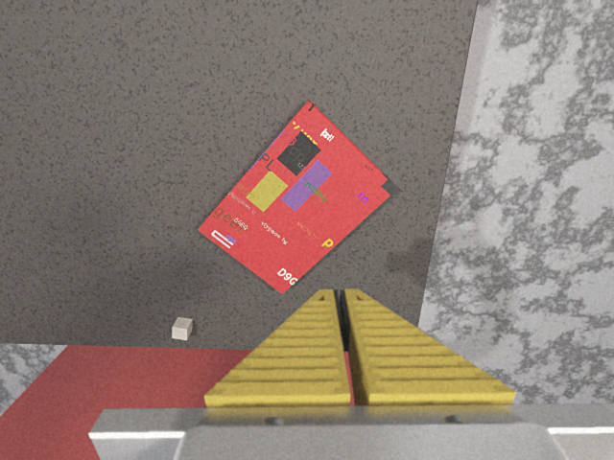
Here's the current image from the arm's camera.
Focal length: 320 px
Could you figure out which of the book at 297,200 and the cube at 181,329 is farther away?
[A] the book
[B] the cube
[B] the cube
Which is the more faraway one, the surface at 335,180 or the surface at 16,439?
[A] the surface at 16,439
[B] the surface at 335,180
[A] the surface at 16,439
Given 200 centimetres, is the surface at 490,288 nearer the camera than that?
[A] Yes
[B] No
[A] Yes
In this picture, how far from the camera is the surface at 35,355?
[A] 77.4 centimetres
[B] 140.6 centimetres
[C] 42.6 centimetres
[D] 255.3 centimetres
[B] 140.6 centimetres
